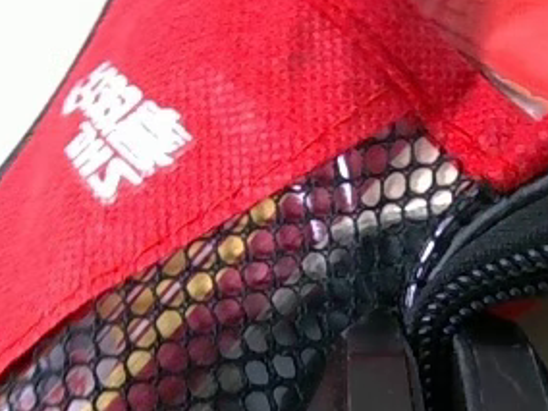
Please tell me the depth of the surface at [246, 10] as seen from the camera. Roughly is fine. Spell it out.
eleven centimetres

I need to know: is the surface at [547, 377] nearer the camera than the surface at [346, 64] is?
yes

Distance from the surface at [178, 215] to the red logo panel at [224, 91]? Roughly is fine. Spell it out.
two centimetres

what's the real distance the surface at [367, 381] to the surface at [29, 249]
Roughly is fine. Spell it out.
six centimetres

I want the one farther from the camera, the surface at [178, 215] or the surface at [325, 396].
the surface at [178, 215]

